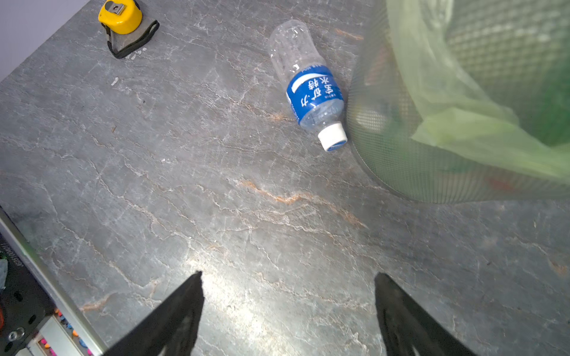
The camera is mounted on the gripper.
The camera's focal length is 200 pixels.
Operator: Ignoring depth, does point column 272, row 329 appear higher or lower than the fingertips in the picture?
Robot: Point column 272, row 329 is lower in the picture.
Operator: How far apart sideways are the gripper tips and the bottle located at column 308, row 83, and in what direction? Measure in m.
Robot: Roughly 0.019 m right for the bottle located at column 308, row 83.
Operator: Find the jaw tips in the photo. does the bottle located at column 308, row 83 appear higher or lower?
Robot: The bottle located at column 308, row 83 is higher in the photo.
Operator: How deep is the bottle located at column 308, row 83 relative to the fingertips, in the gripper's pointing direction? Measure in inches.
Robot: 7.4 in forward.
